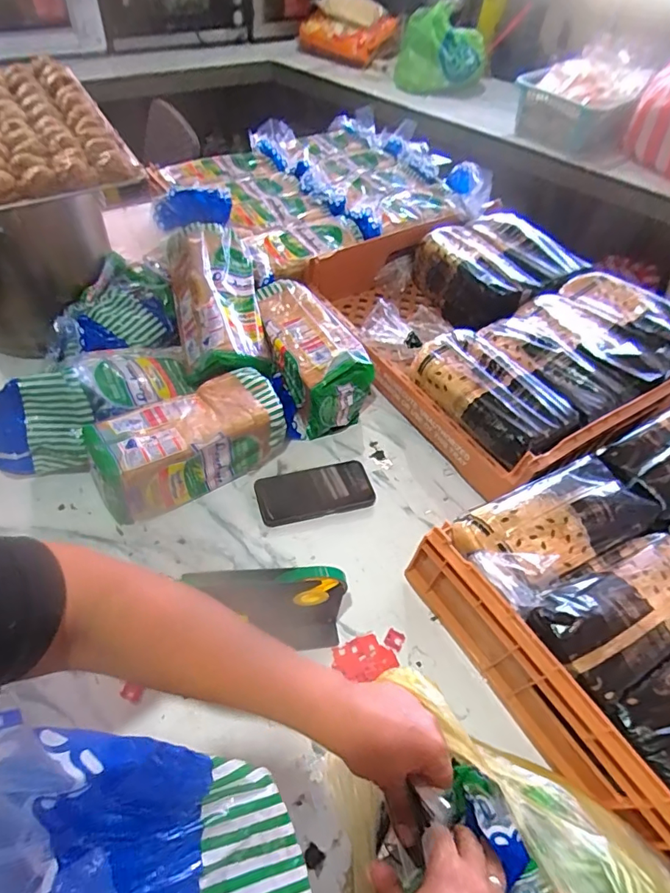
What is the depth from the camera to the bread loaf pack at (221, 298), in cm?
78.1
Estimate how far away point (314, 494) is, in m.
0.702
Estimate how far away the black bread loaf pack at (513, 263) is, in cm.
92.1
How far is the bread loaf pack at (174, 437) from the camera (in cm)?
68.3
